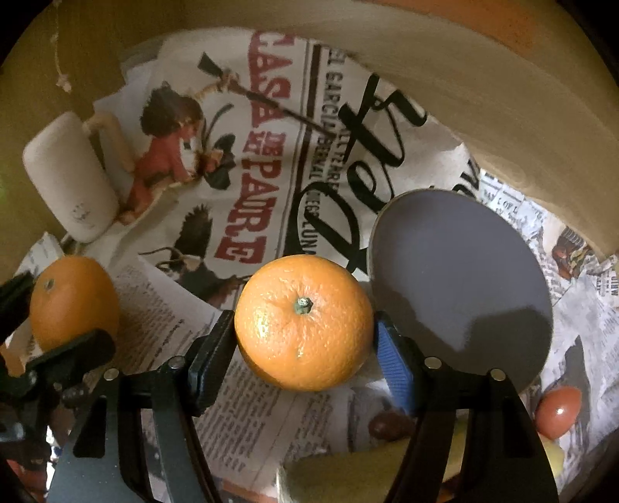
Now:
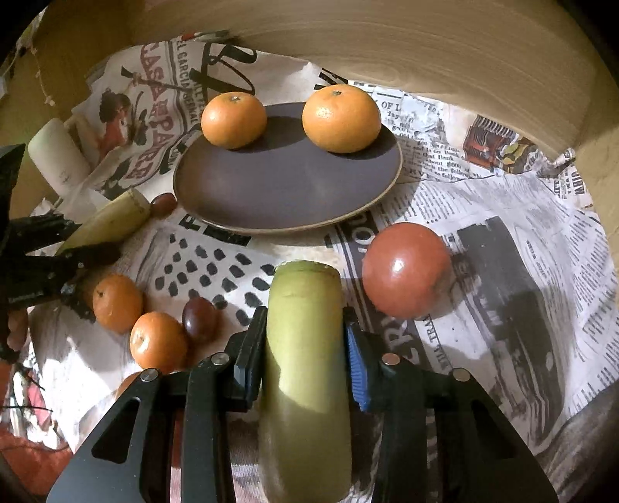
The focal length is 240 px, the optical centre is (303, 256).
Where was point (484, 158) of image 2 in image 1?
[563, 265]
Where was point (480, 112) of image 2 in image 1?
[568, 223]
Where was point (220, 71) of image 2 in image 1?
[379, 122]
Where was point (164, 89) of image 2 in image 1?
[280, 115]
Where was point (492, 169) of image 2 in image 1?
[570, 280]
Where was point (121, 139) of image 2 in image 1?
[180, 170]
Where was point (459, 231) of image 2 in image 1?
[565, 355]
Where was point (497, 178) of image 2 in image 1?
[572, 288]
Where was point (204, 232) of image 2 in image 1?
hidden
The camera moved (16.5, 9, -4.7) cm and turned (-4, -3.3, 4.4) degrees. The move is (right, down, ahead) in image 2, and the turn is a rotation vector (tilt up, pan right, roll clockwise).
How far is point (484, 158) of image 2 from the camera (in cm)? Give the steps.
Match in image 1: (563, 265)
Lens distortion: too large to triangulate
Estimated depth ≈ 20.2 cm
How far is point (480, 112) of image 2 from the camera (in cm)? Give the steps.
Match in image 1: (568, 223)
Lens distortion: too large to triangulate
Estimated depth ≈ 19.4 cm
